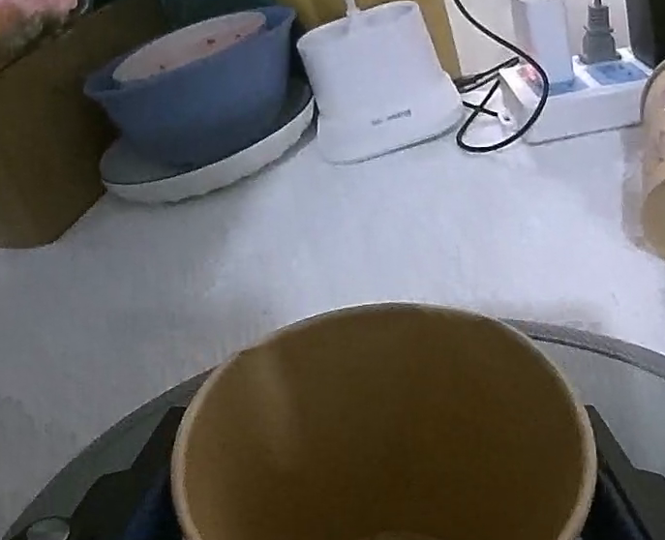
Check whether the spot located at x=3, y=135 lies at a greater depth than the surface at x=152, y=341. Yes.
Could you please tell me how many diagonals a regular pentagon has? A regular pentagon has five diagonals.
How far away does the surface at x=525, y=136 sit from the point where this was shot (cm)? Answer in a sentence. It's about 34 cm away.
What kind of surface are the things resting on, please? A whitish, flat tabletop
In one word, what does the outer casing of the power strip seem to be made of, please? Plastic
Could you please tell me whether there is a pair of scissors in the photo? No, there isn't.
